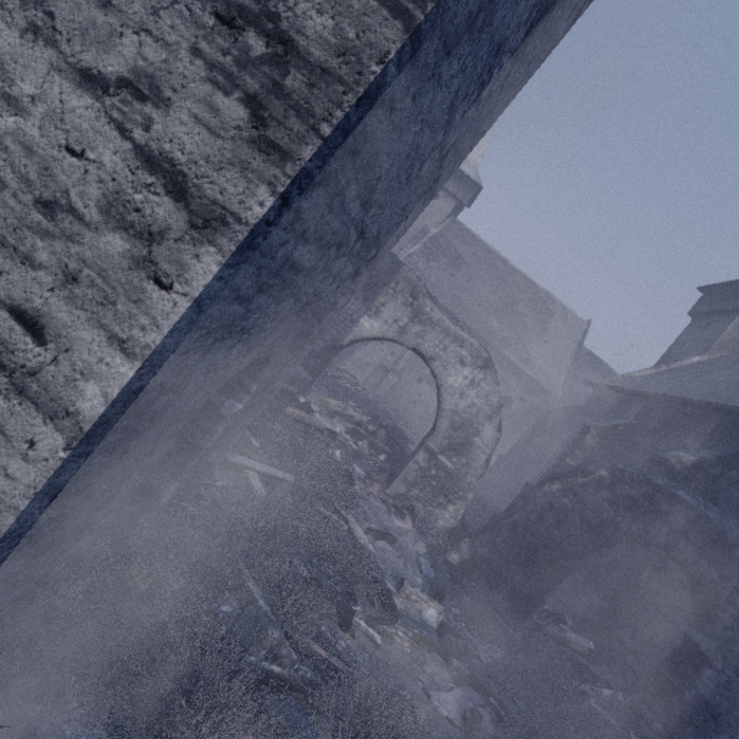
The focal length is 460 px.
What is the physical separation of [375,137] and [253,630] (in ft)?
11.6

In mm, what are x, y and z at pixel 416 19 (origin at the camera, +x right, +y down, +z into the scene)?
(168, -1261, 1580)

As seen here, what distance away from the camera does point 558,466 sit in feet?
52.2

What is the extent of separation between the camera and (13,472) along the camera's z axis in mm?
1714

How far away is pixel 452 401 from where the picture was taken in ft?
33.1

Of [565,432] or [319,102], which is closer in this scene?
[319,102]

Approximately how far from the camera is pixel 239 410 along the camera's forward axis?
3982mm

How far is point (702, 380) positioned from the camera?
1609cm

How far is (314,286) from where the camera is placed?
3094 mm

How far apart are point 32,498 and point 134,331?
2.29 ft

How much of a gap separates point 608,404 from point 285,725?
18.6 metres

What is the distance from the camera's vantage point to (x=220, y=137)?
1628 mm

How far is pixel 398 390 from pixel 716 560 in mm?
20911

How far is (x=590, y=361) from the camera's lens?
104 ft

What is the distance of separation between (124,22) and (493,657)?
7.24 meters

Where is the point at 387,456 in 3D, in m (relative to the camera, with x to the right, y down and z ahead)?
(0.50, 2.34, 12.70)

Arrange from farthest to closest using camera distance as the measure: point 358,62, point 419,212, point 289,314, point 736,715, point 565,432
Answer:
point 565,432 > point 736,715 > point 419,212 > point 289,314 > point 358,62

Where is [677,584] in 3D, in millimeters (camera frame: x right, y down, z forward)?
(6927, 4791, 10368)

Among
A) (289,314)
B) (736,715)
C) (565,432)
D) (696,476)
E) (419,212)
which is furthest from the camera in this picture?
(565,432)

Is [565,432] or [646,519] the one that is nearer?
[646,519]

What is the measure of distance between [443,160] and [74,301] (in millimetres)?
3166

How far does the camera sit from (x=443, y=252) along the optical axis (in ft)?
99.6

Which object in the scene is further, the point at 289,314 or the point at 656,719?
the point at 656,719
